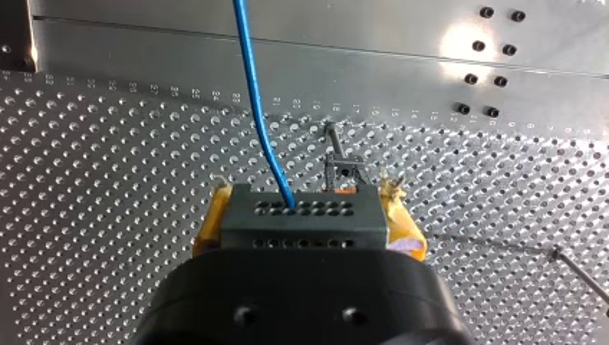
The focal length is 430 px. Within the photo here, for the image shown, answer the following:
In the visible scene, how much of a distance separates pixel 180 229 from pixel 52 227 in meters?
0.139

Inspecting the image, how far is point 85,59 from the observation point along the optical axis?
1.344 ft

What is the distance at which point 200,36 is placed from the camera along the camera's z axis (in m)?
0.405

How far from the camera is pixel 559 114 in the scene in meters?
0.439

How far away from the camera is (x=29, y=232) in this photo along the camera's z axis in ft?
1.565

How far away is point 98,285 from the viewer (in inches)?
19.88

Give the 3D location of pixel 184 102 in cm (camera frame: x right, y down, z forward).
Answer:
(-11.8, -7.4, 42.7)

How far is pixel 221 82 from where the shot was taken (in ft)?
1.379

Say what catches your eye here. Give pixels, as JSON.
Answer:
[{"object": "blue cable", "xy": [256, 101]}]

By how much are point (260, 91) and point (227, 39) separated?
5.7cm

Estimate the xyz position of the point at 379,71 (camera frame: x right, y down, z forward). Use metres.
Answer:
(0.075, -0.104, 0.420)

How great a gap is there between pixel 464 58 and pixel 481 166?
11.7 cm

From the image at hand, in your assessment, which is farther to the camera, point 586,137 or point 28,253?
point 28,253

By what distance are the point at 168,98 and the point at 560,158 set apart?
411mm

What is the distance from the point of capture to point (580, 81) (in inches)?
16.81

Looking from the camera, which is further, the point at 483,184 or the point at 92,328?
the point at 92,328

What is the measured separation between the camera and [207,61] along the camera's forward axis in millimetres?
412
